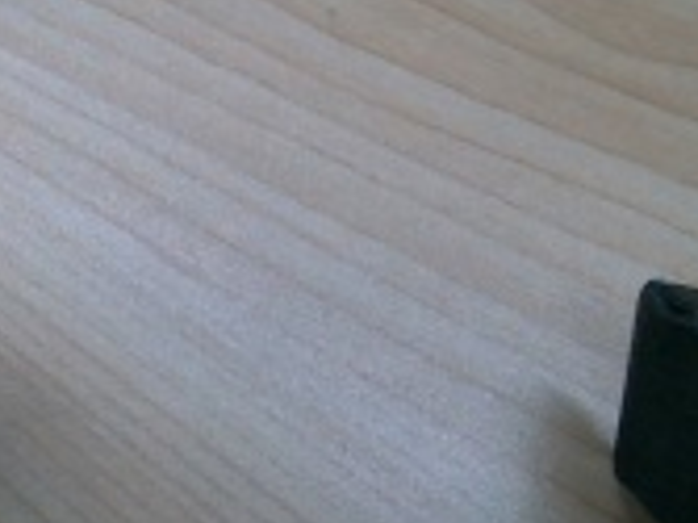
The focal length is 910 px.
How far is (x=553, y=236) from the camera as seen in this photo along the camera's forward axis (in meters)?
0.121

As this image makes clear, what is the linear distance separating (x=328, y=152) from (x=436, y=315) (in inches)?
1.06

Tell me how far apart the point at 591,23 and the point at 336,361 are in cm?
6.8

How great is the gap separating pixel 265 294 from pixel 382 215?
1.9 centimetres

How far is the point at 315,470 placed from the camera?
0.329 feet

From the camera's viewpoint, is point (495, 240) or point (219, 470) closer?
point (219, 470)

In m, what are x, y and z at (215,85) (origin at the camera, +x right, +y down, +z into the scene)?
(-0.019, -0.025, 0.126)

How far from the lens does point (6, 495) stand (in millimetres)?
93

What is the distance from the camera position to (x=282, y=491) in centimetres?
9.9

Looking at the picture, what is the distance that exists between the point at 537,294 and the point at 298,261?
0.096ft

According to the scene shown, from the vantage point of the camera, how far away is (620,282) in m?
0.119

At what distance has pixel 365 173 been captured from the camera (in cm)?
12.2

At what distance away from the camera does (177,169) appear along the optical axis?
0.118 metres

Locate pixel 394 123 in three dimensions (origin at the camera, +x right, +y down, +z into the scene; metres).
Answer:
(0.006, -0.019, 0.127)

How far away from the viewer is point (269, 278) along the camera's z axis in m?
0.112

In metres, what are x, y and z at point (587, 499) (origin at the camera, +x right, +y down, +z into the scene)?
(0.025, 0.026, 0.104)

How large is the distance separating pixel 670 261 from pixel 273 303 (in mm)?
50

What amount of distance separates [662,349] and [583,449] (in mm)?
23

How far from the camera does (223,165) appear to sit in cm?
11.9
